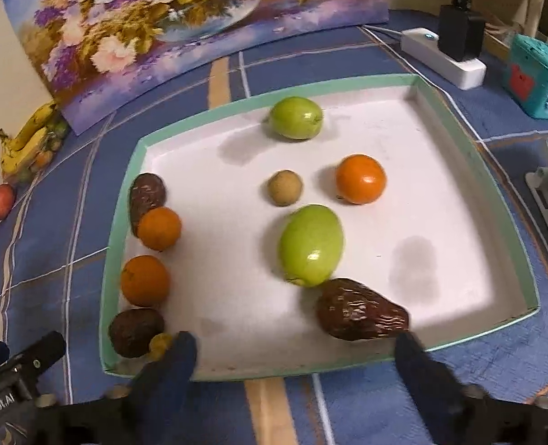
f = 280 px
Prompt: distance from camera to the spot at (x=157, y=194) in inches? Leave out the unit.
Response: 8.8

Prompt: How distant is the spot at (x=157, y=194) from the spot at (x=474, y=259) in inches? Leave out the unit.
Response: 9.9

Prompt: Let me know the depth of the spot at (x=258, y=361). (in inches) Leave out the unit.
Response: 6.2

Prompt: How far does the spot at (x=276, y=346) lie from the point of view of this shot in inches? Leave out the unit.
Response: 6.3

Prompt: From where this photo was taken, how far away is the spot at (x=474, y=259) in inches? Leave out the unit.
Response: 5.9

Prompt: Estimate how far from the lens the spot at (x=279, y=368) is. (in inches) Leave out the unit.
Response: 6.0

